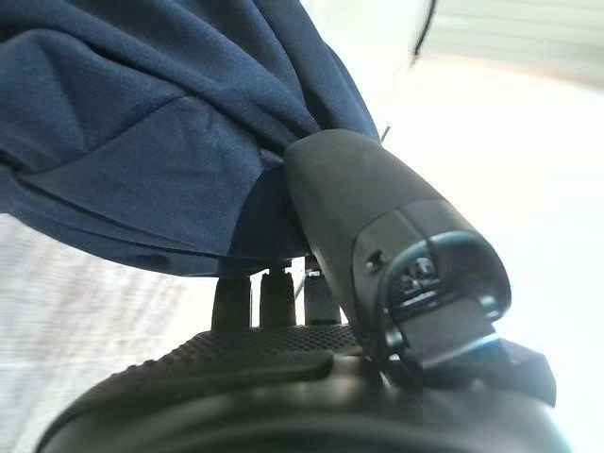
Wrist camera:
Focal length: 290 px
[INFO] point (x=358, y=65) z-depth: 179 cm.
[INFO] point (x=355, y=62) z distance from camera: 174 cm.
